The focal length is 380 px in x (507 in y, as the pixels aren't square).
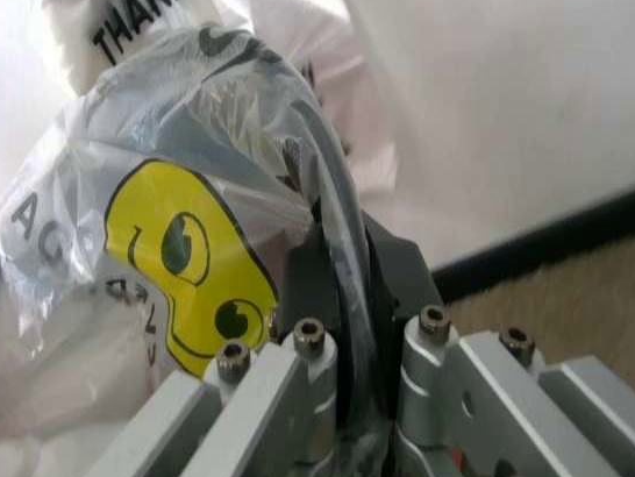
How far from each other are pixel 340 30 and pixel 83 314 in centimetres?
27.2

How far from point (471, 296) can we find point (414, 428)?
45.0 centimetres

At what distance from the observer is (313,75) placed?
0.358 metres

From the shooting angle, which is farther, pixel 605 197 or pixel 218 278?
pixel 605 197

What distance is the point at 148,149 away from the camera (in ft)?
0.463

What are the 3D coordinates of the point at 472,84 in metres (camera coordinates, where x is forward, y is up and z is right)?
(0.397, 0.120, 0.160)

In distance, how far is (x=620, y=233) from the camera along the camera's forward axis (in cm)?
44.2

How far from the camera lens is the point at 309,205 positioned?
120mm

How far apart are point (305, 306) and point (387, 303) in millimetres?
21

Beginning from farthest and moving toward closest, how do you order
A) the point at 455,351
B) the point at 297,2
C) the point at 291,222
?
1. the point at 297,2
2. the point at 291,222
3. the point at 455,351

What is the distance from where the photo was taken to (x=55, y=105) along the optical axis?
1.497ft

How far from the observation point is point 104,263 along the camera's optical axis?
147 millimetres

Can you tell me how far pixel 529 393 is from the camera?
69 millimetres

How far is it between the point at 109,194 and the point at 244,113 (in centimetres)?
6.2

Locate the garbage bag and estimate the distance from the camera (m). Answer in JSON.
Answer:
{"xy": [164, 243], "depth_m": 0.137}

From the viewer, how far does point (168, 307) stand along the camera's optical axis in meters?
0.142

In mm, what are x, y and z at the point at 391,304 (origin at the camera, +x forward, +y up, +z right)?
(98, -13, 19)
